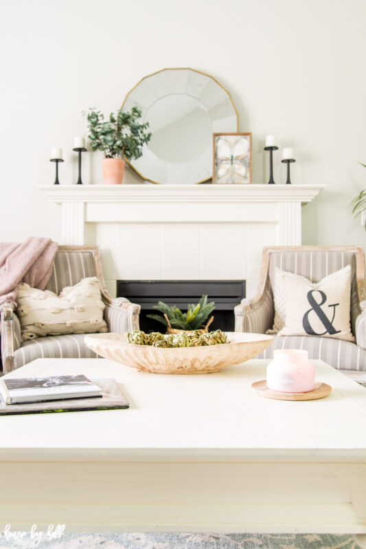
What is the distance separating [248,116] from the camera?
3125 millimetres

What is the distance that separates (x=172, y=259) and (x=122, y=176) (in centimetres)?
62

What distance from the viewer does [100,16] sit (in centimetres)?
314

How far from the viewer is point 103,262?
3016mm

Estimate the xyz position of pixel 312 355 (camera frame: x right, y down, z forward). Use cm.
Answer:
(56, 35, 202)

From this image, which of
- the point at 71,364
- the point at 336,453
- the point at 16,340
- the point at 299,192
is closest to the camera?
the point at 336,453

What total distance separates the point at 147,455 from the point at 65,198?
2455mm

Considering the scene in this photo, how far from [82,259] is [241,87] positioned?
1562 mm

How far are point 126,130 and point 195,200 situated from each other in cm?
70

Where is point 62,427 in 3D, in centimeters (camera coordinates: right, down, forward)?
(-21, 27, 81)

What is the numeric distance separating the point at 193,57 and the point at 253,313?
1.84 m

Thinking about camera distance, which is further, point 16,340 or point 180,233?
point 180,233

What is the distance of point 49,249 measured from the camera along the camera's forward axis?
267 centimetres

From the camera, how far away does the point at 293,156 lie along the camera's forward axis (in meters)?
2.99

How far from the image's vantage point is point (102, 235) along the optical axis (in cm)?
301

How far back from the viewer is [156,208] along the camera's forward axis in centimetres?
296

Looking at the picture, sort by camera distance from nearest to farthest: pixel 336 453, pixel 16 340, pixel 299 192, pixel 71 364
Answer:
pixel 336 453, pixel 71 364, pixel 16 340, pixel 299 192

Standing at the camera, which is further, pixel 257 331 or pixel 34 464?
pixel 257 331

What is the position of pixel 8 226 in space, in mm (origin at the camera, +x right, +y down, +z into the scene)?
(-1171, -320, 3148)

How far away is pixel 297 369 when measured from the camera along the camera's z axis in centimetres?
101

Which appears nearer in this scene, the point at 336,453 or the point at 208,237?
the point at 336,453

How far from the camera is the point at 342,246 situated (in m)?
2.66

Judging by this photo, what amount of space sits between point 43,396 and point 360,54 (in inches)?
122
